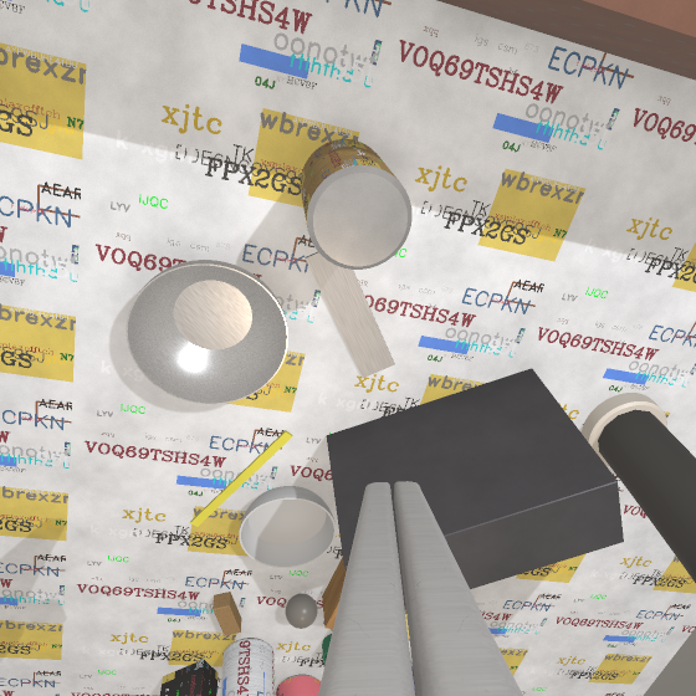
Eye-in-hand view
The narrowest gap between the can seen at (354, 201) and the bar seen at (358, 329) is 0.014 m.
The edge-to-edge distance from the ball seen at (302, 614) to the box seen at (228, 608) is 0.060 m.
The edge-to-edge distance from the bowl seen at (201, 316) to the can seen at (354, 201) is 0.064 m.
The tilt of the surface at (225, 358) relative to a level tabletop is 34 degrees.
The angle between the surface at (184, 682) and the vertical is 0 degrees.
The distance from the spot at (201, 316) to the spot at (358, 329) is 0.147 m.
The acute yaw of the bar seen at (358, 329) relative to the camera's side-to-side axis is 67 degrees.
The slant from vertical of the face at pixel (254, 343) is 54 degrees.
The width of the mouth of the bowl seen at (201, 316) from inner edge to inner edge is 0.133 m.
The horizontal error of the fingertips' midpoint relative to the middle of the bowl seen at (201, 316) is 0.158 m.
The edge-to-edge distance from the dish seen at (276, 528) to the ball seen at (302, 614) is 0.067 m.
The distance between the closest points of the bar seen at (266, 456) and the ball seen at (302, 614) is 0.158 m.
